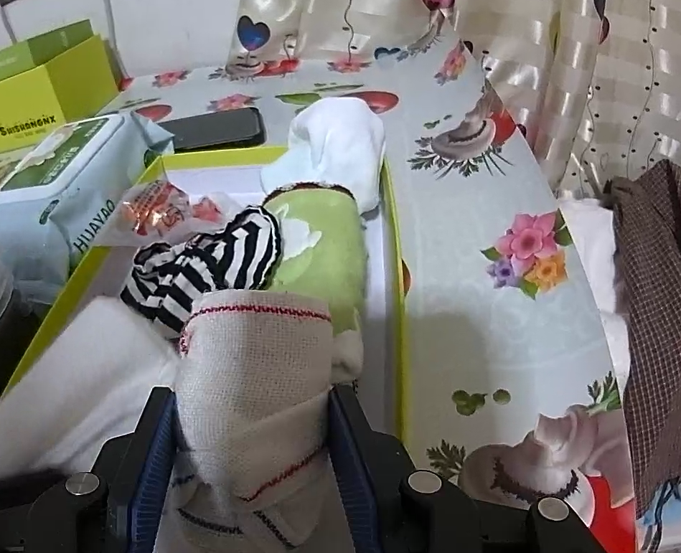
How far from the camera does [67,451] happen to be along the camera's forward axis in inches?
4.24

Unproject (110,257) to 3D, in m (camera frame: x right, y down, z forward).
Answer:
(-0.122, -0.011, 0.213)

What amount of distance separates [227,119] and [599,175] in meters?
0.524

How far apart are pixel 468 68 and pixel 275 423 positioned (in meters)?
0.365

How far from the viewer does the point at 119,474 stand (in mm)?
74

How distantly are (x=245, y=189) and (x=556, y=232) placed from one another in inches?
7.66

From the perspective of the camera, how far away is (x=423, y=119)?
0.365 meters

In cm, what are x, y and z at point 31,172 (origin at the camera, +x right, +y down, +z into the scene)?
(-18.4, -6.6, 21.5)

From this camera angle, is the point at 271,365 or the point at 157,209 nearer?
the point at 271,365

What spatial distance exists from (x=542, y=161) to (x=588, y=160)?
0.355 ft

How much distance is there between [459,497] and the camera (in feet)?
0.250

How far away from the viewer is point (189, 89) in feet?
1.632

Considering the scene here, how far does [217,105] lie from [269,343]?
1.323 ft

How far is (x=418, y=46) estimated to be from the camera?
1.579 ft

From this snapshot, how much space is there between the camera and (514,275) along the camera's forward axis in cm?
21.8

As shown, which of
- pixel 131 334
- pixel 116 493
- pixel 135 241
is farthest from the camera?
pixel 135 241

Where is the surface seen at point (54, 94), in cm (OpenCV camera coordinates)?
(-31.0, -21.1, 38.8)

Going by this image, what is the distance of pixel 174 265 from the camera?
183 millimetres

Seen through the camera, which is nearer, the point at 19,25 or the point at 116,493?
the point at 116,493

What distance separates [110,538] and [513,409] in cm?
15.6

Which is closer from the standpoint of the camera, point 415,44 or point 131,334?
point 131,334

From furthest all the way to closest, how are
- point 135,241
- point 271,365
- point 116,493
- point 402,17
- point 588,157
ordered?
point 588,157 > point 402,17 > point 135,241 > point 271,365 > point 116,493

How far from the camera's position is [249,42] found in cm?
49.8
